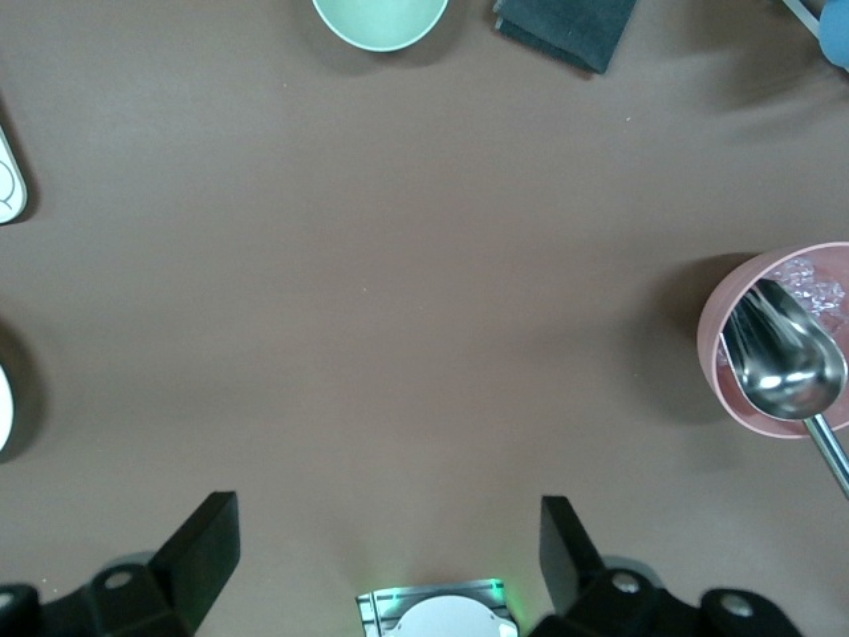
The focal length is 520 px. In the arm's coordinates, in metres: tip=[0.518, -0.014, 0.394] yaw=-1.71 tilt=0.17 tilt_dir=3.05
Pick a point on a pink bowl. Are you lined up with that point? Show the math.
Pink bowl: at (735, 288)
Going straight down, the gripper lands at: (410, 271)
Offset right in the picture ≈ 0.300 m
Offset up in the picture ≈ -0.004 m
Picture right, in the arm's axes = (cos(yaw), sin(yaw)) = (cos(-1.71), sin(-1.71)) = (-0.139, -0.990)
Picture up, in the arm's axes = (-sin(yaw), cos(yaw)) = (0.990, -0.139)
Move = offset right × picture right + offset up × picture up = 0.300 × (-0.139, -0.990) + (-0.004) × (0.990, -0.139) = (-0.046, -0.296) m
Target = tip + move = (0.518, -0.014) + (-0.046, -0.296) = (0.472, -0.310) m
Distance to move = √((-0.046)² + (-0.296)²) = 0.300 m
Lined up (within 0.02 m)? 0.300 ≥ 0.02, so no
